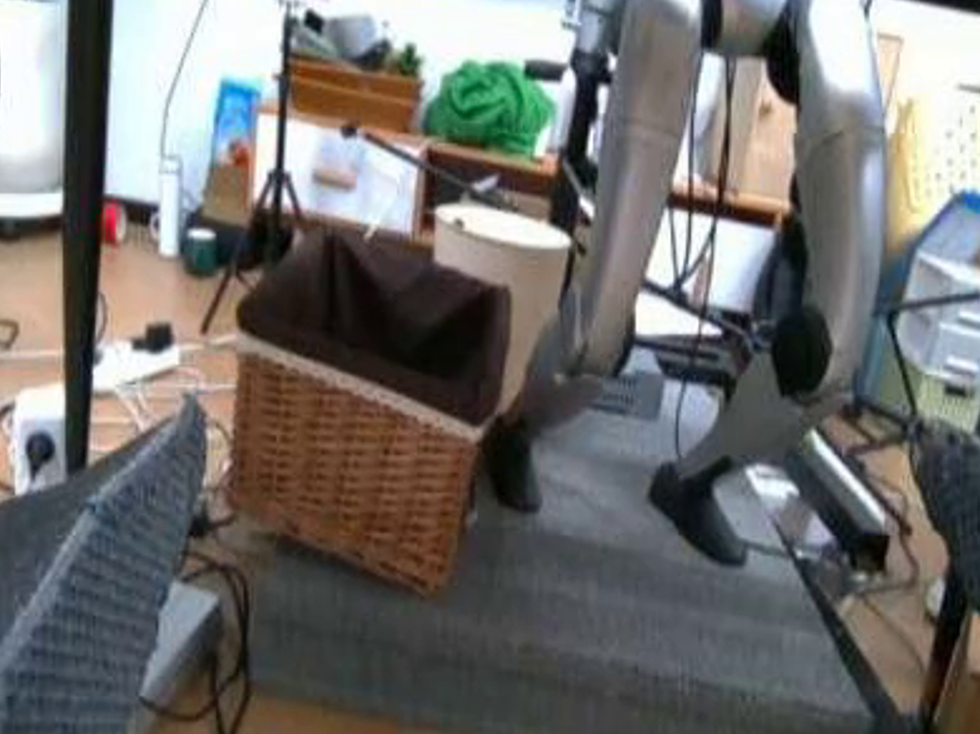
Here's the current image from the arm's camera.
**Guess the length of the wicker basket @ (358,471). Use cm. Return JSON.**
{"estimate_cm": 28.8}

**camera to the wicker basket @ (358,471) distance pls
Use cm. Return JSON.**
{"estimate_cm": 98.4}

